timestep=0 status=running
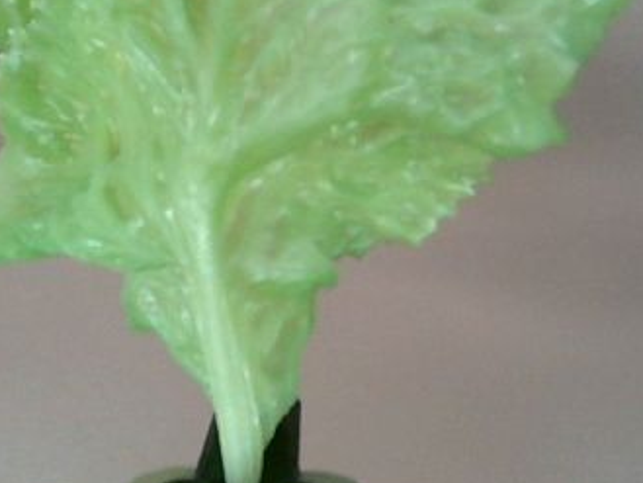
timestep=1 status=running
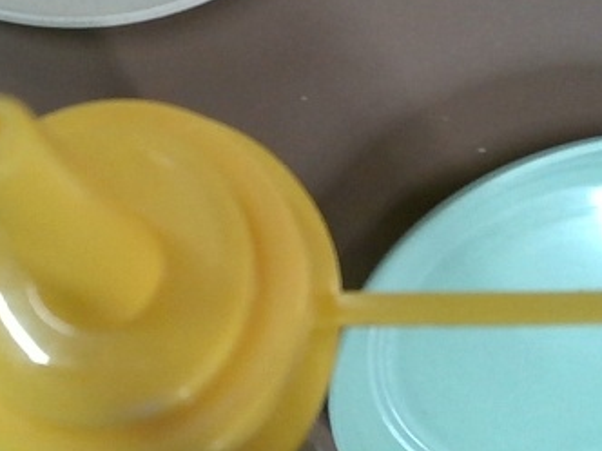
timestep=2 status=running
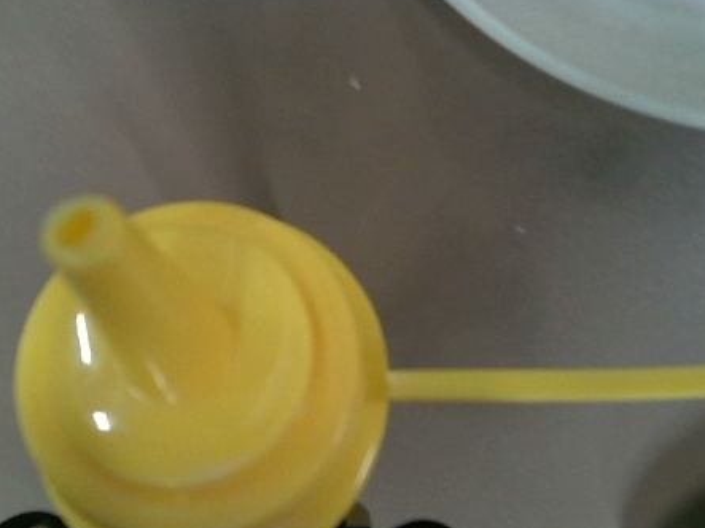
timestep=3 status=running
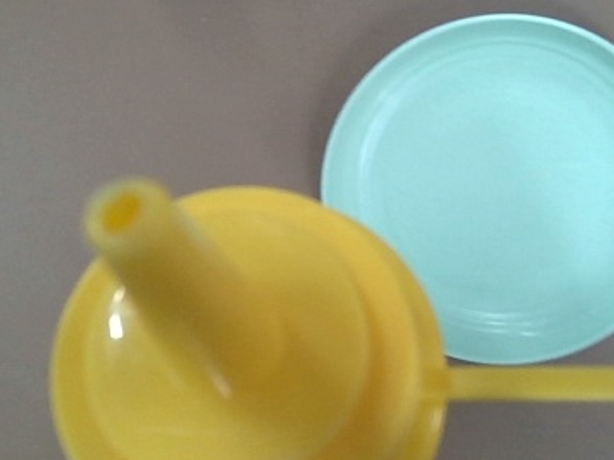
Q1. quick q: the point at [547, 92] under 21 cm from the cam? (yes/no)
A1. no

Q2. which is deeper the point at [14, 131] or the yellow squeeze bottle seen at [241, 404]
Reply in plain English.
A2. The more distant is the point at [14, 131].

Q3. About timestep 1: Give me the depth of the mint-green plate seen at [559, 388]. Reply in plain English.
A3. Somewhere near 29.7 cm.

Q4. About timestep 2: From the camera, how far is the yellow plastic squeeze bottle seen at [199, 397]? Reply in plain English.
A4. Depth: 9.3 cm.

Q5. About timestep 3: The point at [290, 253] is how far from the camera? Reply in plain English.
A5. 10.0 cm from the camera.

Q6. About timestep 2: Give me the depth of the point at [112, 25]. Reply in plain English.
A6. Around 16.4 cm.

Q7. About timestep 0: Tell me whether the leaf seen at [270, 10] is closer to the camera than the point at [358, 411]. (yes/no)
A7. yes

